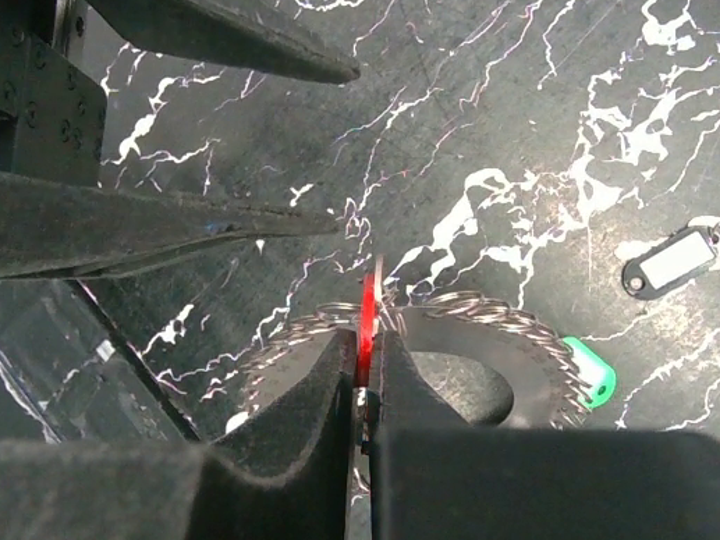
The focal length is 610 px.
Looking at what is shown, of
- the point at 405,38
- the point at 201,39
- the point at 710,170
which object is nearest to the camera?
the point at 201,39

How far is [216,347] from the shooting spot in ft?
1.106

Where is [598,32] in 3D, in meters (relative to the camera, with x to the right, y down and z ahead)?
(0.116, -0.115, 0.286)

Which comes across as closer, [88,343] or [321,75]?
[321,75]

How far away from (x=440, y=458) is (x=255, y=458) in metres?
0.047

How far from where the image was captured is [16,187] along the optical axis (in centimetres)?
12.1

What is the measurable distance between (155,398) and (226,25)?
0.806 feet

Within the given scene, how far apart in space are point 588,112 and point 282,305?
0.185m

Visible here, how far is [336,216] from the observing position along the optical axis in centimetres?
31.9

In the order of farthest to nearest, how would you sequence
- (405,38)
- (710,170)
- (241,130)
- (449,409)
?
(241,130), (405,38), (710,170), (449,409)

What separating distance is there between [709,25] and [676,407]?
0.181 m

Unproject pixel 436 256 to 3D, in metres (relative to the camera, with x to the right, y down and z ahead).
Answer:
(0.039, -0.007, 0.306)

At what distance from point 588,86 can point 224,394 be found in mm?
248

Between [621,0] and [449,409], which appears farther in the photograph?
[621,0]

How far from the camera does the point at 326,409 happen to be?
3.64 inches

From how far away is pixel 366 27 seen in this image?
1.034 ft

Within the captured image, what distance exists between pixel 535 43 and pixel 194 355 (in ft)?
0.800

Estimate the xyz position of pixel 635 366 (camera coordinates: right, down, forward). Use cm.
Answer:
(13.3, 4.6, 28.1)

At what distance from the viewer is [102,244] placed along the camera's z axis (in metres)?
0.140

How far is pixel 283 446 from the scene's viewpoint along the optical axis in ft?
0.257

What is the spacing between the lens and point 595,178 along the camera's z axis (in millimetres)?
286

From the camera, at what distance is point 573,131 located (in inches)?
11.37

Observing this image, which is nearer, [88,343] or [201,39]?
[201,39]
